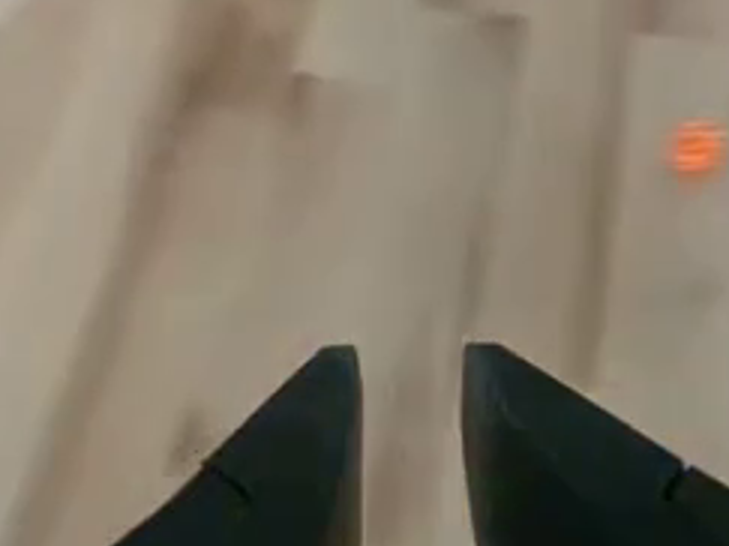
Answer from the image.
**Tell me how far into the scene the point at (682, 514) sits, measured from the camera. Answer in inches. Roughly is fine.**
3 inches

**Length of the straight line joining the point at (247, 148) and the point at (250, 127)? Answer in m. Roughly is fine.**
0.01 meters

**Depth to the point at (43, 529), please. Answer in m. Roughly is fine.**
0.31 meters

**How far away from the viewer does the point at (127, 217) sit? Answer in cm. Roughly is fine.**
36 centimeters

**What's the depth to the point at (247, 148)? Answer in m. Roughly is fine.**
0.37 meters

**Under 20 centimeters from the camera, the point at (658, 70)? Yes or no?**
no

